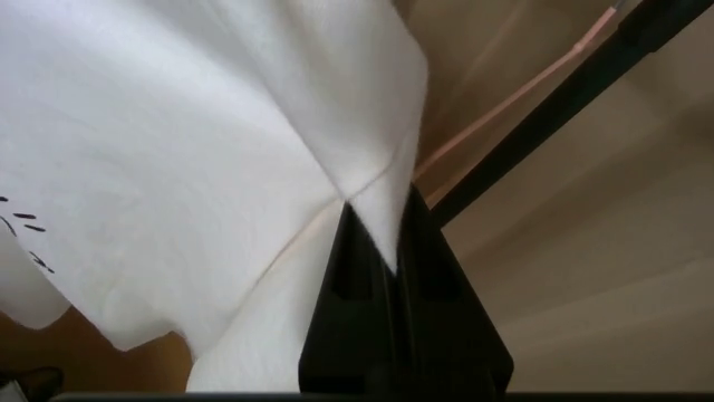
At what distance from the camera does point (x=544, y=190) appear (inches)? 18.2 inches.
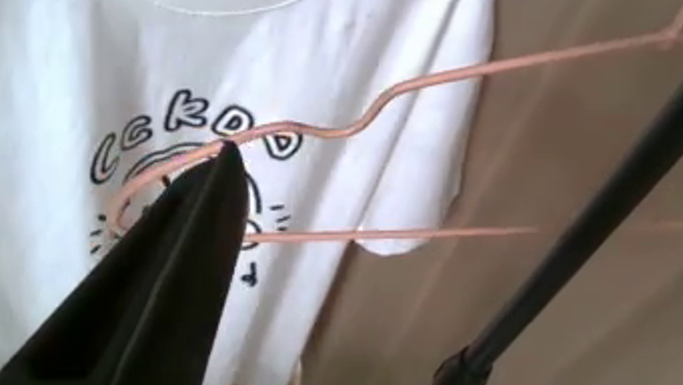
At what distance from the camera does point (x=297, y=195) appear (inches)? 23.2 inches.
